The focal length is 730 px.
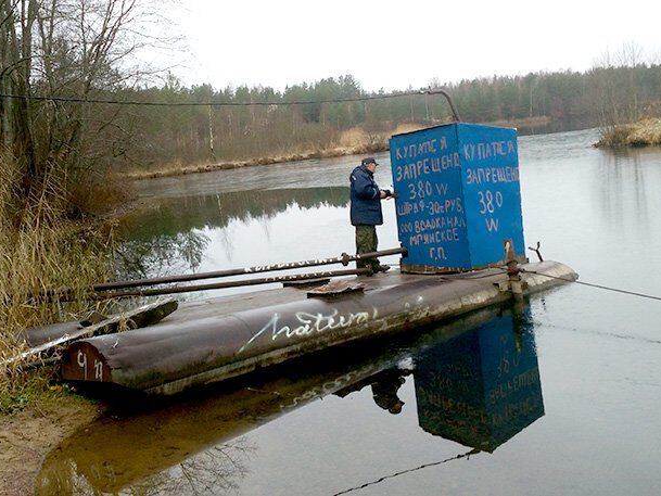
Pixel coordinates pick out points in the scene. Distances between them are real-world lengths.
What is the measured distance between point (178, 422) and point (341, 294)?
2.61m

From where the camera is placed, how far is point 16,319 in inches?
297

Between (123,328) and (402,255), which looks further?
(402,255)

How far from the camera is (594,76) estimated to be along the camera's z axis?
254 feet

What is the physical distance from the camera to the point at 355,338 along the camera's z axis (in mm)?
7813

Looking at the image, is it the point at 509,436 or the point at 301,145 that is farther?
the point at 301,145

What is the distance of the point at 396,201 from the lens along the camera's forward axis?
10.3m

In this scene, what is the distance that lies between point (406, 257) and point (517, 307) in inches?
73.9

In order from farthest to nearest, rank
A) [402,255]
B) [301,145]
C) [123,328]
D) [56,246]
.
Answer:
[301,145]
[402,255]
[56,246]
[123,328]

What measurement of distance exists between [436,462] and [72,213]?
21.9 metres

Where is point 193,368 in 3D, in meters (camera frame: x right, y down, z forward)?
(-1.22, 1.08, 6.49)

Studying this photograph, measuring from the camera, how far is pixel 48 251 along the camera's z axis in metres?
8.57

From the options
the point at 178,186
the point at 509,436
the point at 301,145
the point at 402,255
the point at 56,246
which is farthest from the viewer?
the point at 301,145

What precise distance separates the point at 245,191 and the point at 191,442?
105 ft

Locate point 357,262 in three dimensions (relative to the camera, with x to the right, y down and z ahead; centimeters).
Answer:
(40, 21, 1078)

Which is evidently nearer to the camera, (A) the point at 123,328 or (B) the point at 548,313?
(A) the point at 123,328

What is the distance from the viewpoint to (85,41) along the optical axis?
24183 millimetres

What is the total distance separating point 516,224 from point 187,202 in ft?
85.0

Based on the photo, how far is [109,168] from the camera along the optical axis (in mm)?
31682

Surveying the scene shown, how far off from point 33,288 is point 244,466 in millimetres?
4021

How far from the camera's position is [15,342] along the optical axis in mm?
6893

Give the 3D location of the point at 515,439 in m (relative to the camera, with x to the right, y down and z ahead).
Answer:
(1.36, 1.41, 5.35)

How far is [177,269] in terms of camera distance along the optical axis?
601 inches
